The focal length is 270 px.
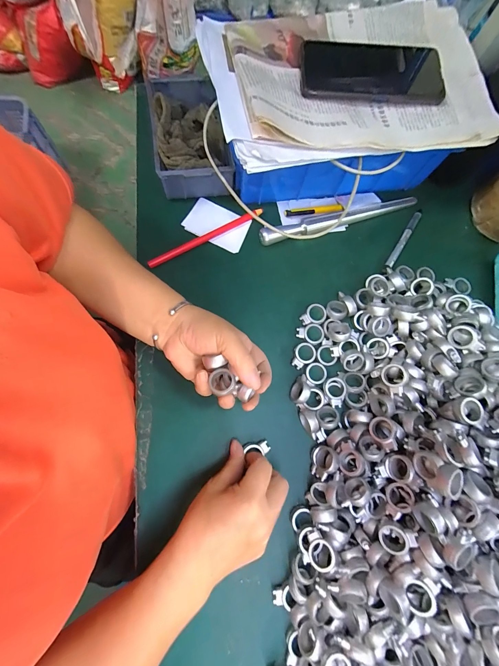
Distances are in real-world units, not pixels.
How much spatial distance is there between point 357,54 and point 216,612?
61.4cm

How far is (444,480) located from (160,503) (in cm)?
27.9

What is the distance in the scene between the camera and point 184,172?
0.330m

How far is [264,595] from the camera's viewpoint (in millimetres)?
282

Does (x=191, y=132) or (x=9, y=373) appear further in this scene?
(x=191, y=132)

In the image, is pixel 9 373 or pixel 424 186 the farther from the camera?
pixel 424 186

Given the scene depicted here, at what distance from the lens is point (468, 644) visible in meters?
0.234

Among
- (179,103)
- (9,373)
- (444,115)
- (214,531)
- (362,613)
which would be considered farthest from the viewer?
(179,103)

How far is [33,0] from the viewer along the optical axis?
1.297 m

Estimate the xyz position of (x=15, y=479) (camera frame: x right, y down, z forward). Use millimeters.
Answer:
(-137, 86, 161)

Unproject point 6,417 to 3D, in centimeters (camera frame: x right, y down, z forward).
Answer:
(-13.5, 4.7, 15.3)

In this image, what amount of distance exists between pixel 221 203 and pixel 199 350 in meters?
0.229

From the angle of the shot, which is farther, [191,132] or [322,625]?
[191,132]

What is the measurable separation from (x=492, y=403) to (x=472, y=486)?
3.37 inches

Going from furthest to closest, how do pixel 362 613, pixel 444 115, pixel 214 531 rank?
pixel 444 115
pixel 362 613
pixel 214 531

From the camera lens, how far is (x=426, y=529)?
0.818 ft

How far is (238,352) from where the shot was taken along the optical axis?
253 millimetres

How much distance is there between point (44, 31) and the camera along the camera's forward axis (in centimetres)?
130.4

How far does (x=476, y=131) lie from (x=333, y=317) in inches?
9.88

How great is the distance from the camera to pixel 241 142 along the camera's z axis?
272 mm

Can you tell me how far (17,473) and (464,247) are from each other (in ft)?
1.855

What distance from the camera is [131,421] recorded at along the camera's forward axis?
0.300 m

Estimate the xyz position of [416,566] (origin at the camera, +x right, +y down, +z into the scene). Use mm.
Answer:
(152, 213, 250)
